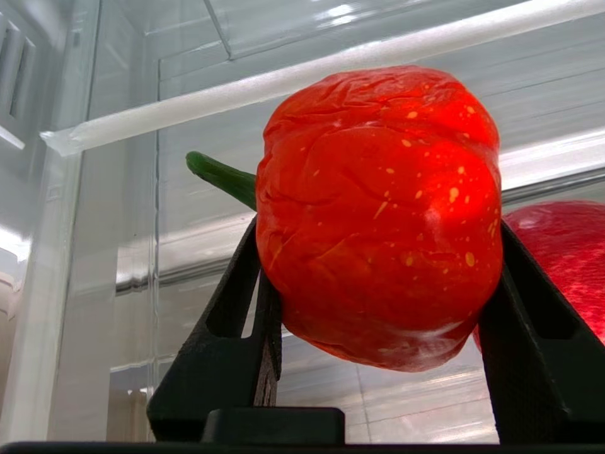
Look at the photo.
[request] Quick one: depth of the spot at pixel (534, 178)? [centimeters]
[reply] around 27.7 cm
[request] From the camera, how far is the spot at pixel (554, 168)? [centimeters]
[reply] around 27.8 cm
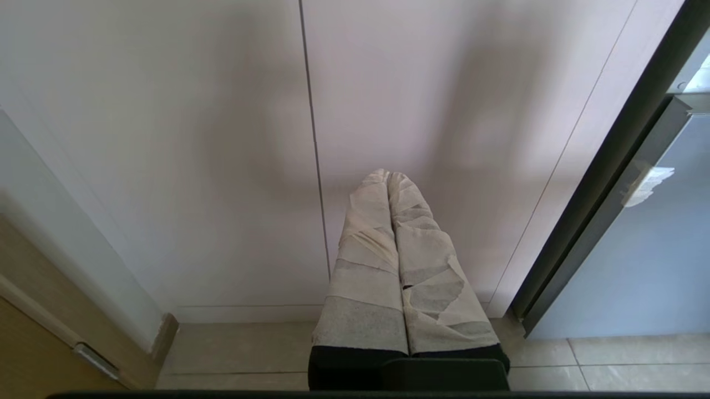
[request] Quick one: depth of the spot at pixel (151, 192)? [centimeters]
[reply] around 72.0 cm
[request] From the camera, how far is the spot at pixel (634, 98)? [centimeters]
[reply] around 62.8 cm
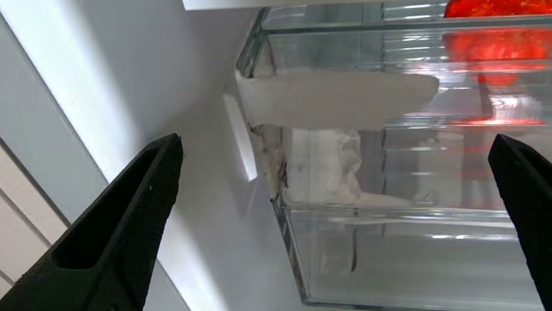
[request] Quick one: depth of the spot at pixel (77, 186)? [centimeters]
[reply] around 15.6 cm
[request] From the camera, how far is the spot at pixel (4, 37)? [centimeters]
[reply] around 11.5 cm
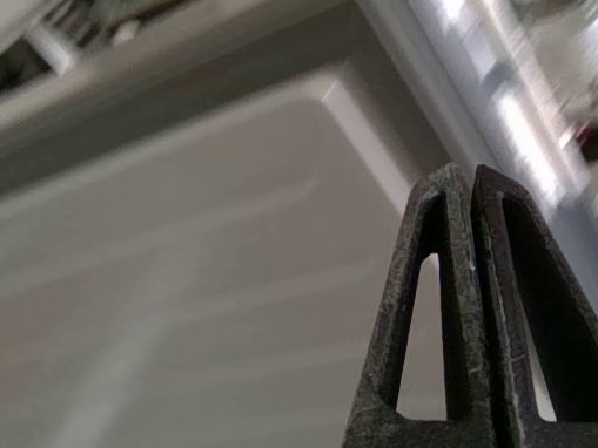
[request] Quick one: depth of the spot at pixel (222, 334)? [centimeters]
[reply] around 46.2 cm
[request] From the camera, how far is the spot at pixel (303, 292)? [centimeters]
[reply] around 40.8 cm
